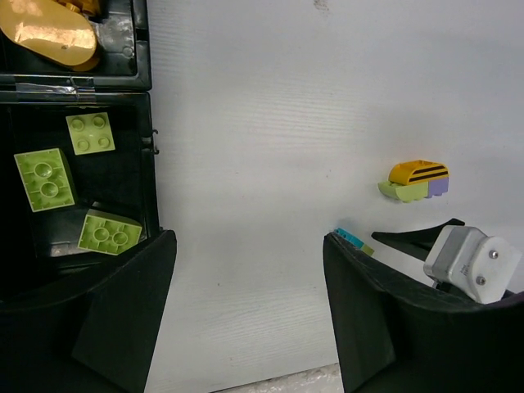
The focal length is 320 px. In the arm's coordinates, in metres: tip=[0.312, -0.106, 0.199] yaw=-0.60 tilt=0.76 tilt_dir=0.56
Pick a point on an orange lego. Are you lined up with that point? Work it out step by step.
Orange lego: pixel (49, 37)
Spot straight below the gripper: (189, 184)
Error right in the image ~ -0.100 m
Error up in the image ~ 0.116 m
Image right, in the arm's axes = (cos(yaw), sin(yaw)) = (cos(-0.60), sin(-0.60)) = (0.825, -0.565)
Image up, in the arm's axes = (-sin(yaw), cos(yaw)) = (0.565, 0.825)
Move = error right * image right + error up * image up = -0.100 * (0.825, -0.565) + 0.116 * (0.565, 0.825) = (-0.017, 0.152) m
Goal = tip + move = (0.312, -0.106) + (-0.017, 0.152) = (0.295, 0.046) m
Length of the move = sqrt((-0.017)**2 + 0.152**2) = 0.153 m
Lined up (within 0.02 m)? 0.153 >= 0.02, so no
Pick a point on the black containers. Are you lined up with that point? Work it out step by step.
Black containers: pixel (144, 49)
Spot straight below the gripper: (189, 184)
Error right in the image ~ -0.037 m
Error up in the image ~ 0.102 m
Image right, in the arm's axes = (cos(yaw), sin(yaw)) = (cos(-0.60), sin(-0.60)) = (0.825, -0.565)
Image up, in the arm's axes = (-sin(yaw), cos(yaw)) = (0.565, 0.825)
Move = error right * image right + error up * image up = -0.037 * (0.825, -0.565) + 0.102 * (0.565, 0.825) = (0.027, 0.105) m
Goal = tip + move = (0.312, -0.106) + (0.027, 0.105) = (0.339, -0.001) m
Length of the move = sqrt(0.027**2 + 0.105**2) = 0.108 m
Lined up (within 0.02 m)? 0.108 >= 0.02, so no
